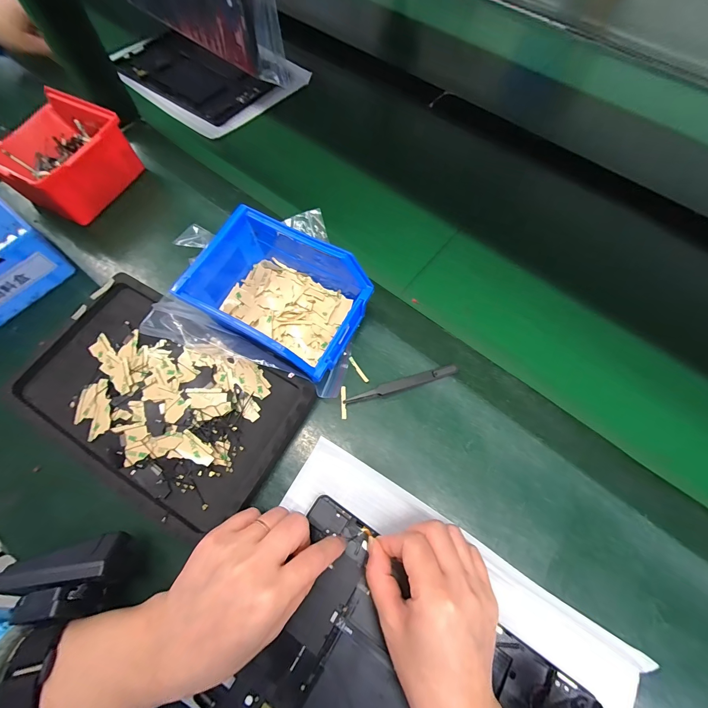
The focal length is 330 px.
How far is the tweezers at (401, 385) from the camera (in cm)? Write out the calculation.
Edges: (344, 402), (457, 368)
Real span parallel to the image plane ≈ 11.2 cm
Span in the image = √((457 − 344)² + (402 − 368)²) = 118 px
Distance = focal length × real span / span in the image = 330 × 11.2 / 118 = 31.3 cm
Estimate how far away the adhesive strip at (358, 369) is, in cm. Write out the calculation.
Edges: (349, 356), (367, 383)
Real span parallel to the image plane ≈ 3.2 cm
Span in the image = √((367 − 349)² + (383 − 356)²) = 32 px
Distance = focal length × real span / span in the image = 330 × 3.2 / 32 = 33.0 cm
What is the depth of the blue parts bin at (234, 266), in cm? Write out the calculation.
Edges: (209, 242), (355, 332)
Real span parallel to the image plane ≈ 16.3 cm
Span in the image = √((355 − 209)² + (332 − 242)²) = 172 px
Distance = focal length × real span / span in the image = 330 × 16.3 / 172 = 31.3 cm
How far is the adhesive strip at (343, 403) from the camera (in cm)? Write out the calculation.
Edges: (343, 385), (344, 420)
Real span parallel to the image plane ≈ 3.3 cm
Span in the image = √((344 − 343)² + (420 − 385)²) = 35 px
Distance = focal length × real span / span in the image = 330 × 3.3 / 35 = 31.1 cm
